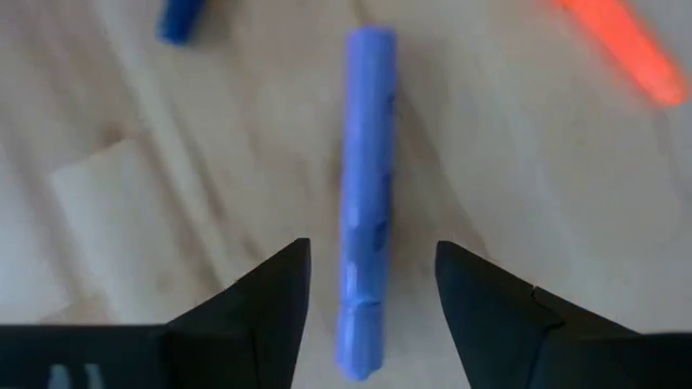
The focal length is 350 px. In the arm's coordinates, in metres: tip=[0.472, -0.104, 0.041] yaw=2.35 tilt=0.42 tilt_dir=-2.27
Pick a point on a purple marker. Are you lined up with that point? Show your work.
Purple marker: pixel (366, 193)
Going straight down, the gripper lands at: (380, 257)
Offset right in the image ≈ -0.004 m
Offset up in the image ≈ 0.021 m
Image right, in the arm's axes = (cos(yaw), sin(yaw)) = (cos(2.35), sin(2.35)) = (-0.703, 0.711)
Image up, in the arm's axes = (-sin(yaw), cos(yaw)) = (-0.711, -0.703)
Move = offset right × image right + offset up × image up = -0.004 × (-0.703, 0.711) + 0.021 × (-0.711, -0.703) = (-0.012, -0.018) m
Target = tip + move = (0.472, -0.104) + (-0.012, -0.018) = (0.460, -0.122) m
Length of the move = √((-0.012)² + (-0.018)²) = 0.022 m
Lined up (within 0.02 m)? 0.022 ≥ 0.02, so no
